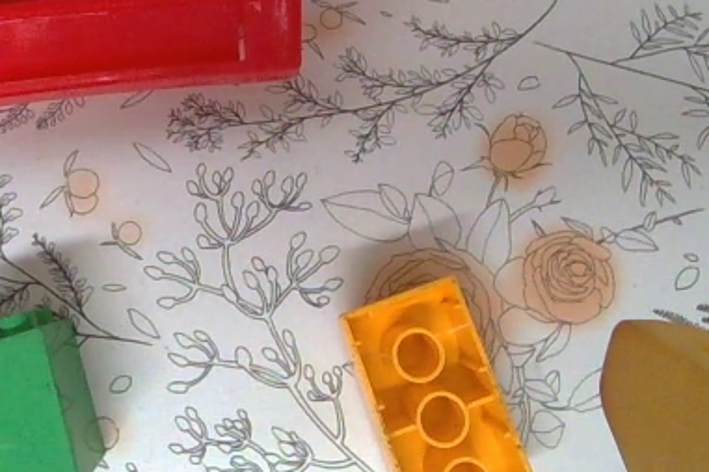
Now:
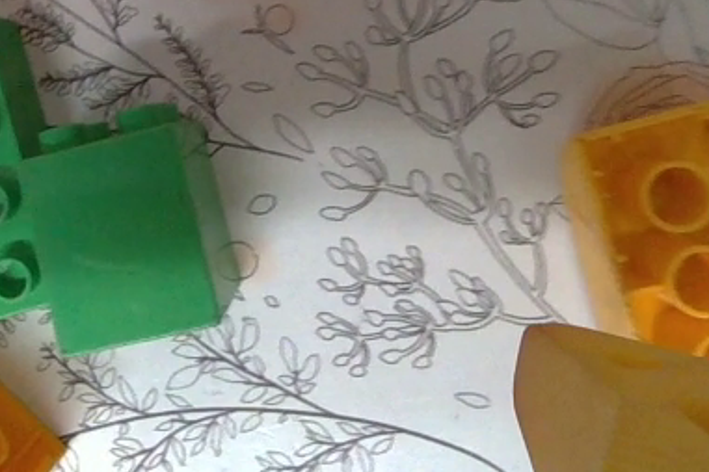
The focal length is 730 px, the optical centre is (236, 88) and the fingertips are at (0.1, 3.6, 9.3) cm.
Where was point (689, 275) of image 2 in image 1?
[432, 415]
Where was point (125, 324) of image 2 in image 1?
out of view
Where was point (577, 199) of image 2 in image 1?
[355, 362]
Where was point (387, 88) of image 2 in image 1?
[215, 282]
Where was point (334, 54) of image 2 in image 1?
[173, 258]
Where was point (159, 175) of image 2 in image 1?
[33, 368]
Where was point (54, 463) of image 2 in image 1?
out of view
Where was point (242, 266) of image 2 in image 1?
[106, 438]
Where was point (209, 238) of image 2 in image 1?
[75, 417]
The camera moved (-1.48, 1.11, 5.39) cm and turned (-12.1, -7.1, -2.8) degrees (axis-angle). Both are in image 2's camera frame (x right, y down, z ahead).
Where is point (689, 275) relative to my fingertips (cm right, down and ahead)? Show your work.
Match in image 1: (432, 415)
Lens distortion: small
Corrected for the turn = (432, 415) rotated by (12.1, 7.1, 2.8) degrees = (503, 263)
Parallax in x = 503 - 689 = -186 px
Pixels from centre = 503 - 236 = 267 px
Depth = (focal length * move right - pixels from centre * move ahead) / parallax = (730 * (-1.48) - 267 * 5.39) / (-186) = (-1080.4 - 1439.13) / (-186) = -2519.53 / (-186) = 13.5 cm
Right of the camera = (x - centre x) * depth / focal length = (689 - 236) * 13.5 / 730 = 8.4 cm
Down from the camera = (y - centre y) * depth / focal length = (275 - 88) * 13.5 / 730 = 3.5 cm
Offset = (right, down, depth) - fingertips = (8.4, 3.5, 13.5) - (0.1, 3.6, 9.3) = (8.3, -0.1, 4.2) cm
Between the fingers? no
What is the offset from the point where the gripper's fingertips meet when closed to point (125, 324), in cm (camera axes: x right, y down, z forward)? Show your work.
Match in image 1: out of view, so can't triangulate
Depth: about 13.4 cm
Right of the camera = (x - centre x) * depth / focal length = (125 - 236) * 13.4 / 730 = -2.0 cm
Down from the camera = (y - centre y) * depth / focal length = (324 - 88) * 13.4 / 730 = 4.3 cm
Offset = (right, down, depth) - fingertips = (-2.0, 4.3, 13.4) - (0.1, 3.6, 9.3) = (-2.1, 0.7, 4.1) cm
Between the fingers? no
